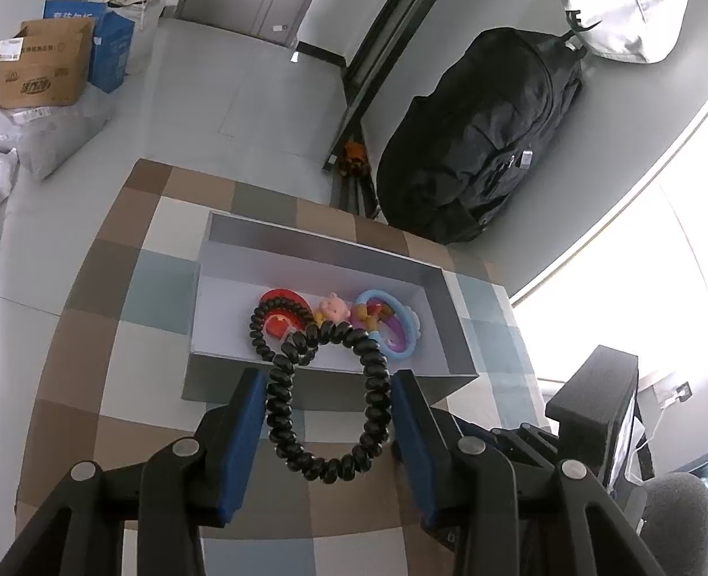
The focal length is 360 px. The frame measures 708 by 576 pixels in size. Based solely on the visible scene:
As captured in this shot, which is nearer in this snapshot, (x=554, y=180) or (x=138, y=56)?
(x=554, y=180)

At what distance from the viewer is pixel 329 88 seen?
1.78 metres

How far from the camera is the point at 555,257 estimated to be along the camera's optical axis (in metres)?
0.48

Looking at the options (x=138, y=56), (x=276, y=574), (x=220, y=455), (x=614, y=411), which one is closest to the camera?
(x=220, y=455)

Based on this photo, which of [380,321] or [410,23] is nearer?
[380,321]

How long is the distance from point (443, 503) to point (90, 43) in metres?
1.20

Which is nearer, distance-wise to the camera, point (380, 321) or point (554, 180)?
point (380, 321)

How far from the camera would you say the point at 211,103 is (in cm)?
116.2

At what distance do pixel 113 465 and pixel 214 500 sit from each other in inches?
5.30

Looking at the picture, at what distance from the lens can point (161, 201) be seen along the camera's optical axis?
0.26 m

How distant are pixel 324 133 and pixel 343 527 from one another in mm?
1456

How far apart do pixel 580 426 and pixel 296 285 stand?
21.2 cm

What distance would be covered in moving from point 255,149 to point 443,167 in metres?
0.78

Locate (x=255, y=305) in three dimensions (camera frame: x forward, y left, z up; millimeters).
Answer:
(248, 71, -13)

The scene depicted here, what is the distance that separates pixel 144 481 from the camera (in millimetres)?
59

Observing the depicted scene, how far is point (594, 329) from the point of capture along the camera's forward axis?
2.231 ft

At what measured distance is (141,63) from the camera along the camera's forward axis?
3.538 ft

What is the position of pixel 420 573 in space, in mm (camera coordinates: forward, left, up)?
(180, -50, -191)

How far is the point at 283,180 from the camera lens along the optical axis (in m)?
1.06

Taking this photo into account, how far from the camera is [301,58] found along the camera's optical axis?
1.96 metres

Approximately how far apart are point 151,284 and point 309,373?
13.2cm

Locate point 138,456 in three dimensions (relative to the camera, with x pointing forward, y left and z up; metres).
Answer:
(0.151, 0.116, -0.092)

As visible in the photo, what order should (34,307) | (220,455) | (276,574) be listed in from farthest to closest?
1. (34,307)
2. (276,574)
3. (220,455)
